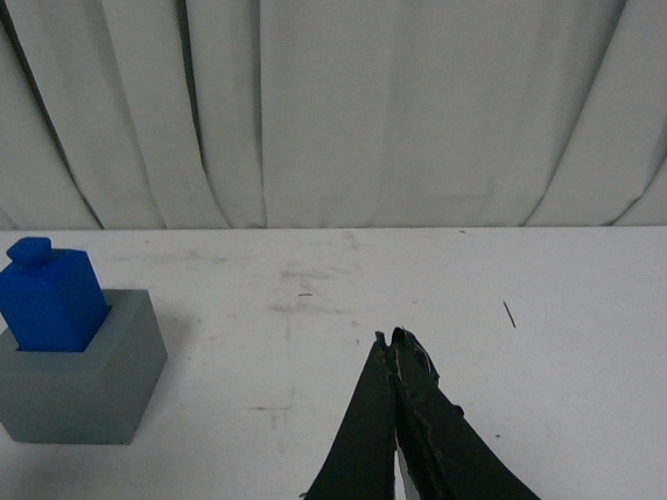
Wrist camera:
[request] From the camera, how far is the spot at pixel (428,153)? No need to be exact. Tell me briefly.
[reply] About 53 centimeters.
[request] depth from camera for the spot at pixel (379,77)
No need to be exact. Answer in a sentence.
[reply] The depth is 46 centimeters.
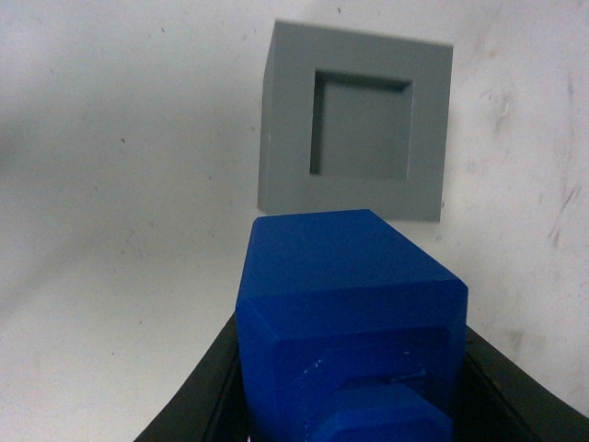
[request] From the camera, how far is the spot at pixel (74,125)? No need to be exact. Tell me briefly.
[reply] About 22 centimeters.
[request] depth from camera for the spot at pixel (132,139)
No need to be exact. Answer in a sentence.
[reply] The depth is 23 centimeters.
